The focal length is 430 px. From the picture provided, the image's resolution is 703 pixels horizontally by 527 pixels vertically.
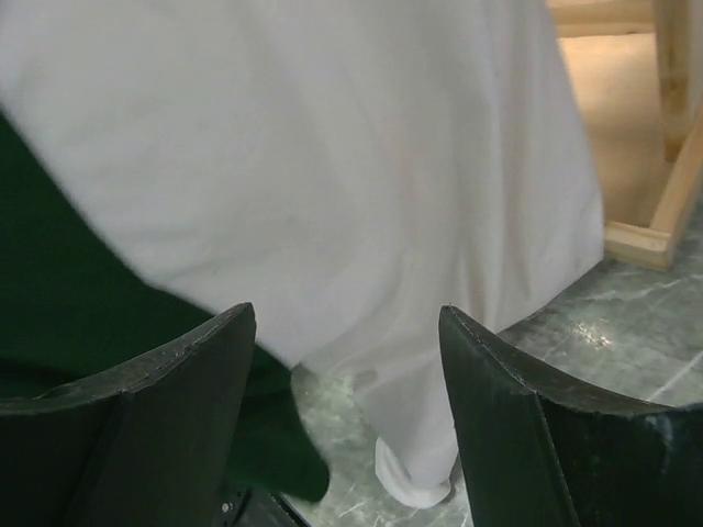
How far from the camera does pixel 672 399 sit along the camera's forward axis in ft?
1.058

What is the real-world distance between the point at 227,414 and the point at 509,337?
340mm

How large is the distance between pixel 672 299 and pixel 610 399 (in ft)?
1.117

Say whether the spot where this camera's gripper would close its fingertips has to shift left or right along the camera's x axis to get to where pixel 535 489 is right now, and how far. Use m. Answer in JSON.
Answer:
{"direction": "right", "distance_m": 0.033}

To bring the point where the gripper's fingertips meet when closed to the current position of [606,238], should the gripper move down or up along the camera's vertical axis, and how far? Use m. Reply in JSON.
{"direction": "up", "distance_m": 0.036}

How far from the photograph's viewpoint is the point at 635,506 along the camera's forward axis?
0.156ft

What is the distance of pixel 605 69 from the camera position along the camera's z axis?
420mm

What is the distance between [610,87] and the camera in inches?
16.26

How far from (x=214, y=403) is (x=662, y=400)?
0.352m

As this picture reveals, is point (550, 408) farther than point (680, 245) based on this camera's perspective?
No

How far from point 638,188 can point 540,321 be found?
143 mm

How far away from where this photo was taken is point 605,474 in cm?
5.3

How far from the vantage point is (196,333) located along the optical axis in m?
0.112

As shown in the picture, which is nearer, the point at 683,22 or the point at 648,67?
the point at 683,22

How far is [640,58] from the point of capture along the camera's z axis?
0.403 metres

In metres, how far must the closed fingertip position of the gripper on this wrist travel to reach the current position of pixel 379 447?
0.332

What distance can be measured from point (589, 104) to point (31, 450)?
487 mm

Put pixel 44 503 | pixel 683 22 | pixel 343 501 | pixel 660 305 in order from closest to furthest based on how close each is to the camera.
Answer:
1. pixel 44 503
2. pixel 683 22
3. pixel 660 305
4. pixel 343 501

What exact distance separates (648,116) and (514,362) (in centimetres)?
40.0

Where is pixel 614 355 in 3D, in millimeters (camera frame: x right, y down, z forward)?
(210, 78, 353)

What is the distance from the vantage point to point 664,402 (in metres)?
0.325

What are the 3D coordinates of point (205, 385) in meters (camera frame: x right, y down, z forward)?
(-0.037, 0.030, 0.103)

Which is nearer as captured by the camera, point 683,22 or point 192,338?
point 192,338

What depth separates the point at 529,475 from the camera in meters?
0.068

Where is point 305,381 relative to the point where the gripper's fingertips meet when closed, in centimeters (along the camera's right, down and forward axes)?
(-6.2, 13.2, 39.1)

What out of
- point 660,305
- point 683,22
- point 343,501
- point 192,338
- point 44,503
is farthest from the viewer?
point 343,501

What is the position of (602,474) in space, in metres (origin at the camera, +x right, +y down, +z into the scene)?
(0.030, 0.027, 0.054)
